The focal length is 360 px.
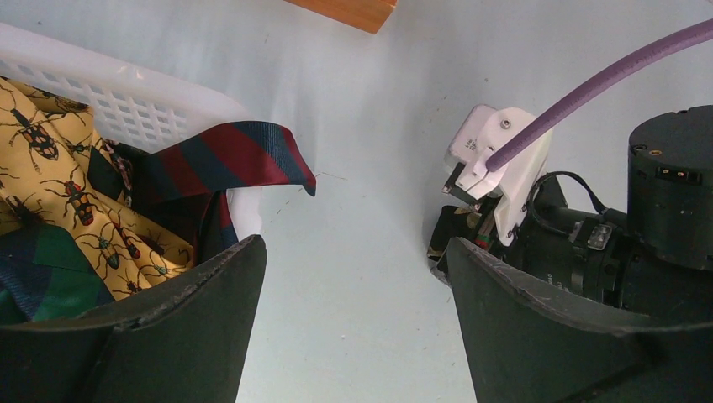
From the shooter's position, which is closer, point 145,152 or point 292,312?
point 145,152

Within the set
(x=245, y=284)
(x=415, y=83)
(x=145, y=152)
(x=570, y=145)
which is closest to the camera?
(x=245, y=284)

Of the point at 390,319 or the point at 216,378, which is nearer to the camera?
the point at 216,378

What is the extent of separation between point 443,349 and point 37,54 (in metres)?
0.365

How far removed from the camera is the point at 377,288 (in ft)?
1.088

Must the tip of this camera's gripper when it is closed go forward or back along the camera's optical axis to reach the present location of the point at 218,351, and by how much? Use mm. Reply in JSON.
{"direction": "back", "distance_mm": 48}

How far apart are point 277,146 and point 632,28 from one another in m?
0.523

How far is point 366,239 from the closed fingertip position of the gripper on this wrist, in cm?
18.2

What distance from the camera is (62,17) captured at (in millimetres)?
265

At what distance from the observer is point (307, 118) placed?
321mm

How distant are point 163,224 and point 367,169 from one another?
173mm

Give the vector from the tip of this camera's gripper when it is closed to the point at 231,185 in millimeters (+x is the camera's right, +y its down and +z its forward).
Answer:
(-67, -27, 49)

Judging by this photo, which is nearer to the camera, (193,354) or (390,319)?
(193,354)

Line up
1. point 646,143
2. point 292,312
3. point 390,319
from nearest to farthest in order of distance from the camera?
point 646,143
point 292,312
point 390,319

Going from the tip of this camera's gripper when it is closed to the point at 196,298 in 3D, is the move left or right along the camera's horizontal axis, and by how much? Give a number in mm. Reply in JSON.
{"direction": "left", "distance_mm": 37}

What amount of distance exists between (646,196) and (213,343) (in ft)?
0.614

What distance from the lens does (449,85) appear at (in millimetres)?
371

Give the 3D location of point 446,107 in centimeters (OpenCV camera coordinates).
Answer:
(9.0, -9.7, 36.9)

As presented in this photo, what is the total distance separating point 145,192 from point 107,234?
0.041m

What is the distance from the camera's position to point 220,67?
0.299m

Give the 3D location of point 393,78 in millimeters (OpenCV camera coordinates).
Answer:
(34, -121, 351)

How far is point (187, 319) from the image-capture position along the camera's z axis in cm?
8.4

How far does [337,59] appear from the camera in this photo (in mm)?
334

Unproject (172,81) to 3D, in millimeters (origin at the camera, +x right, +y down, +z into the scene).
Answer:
(-99, -65, 191)

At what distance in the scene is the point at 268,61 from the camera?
1.026 ft

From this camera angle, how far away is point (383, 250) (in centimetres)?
33.6

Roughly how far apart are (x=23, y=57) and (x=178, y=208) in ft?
0.380
